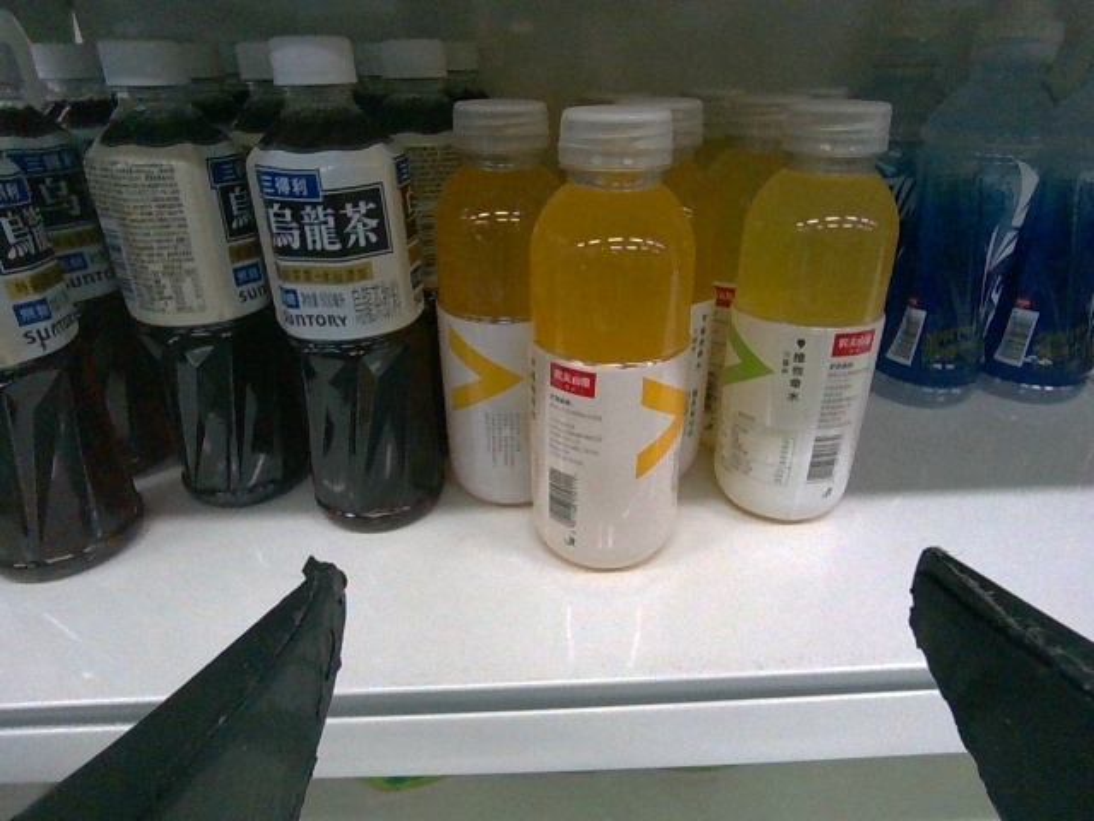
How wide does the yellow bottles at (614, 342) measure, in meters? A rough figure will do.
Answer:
~0.06 m
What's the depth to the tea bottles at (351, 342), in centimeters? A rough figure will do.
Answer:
~28 cm
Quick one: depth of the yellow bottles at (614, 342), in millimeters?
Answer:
~249 mm
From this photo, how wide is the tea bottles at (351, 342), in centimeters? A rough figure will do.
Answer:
~6 cm
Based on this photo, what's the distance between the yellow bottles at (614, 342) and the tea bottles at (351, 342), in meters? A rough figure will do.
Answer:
~0.11 m
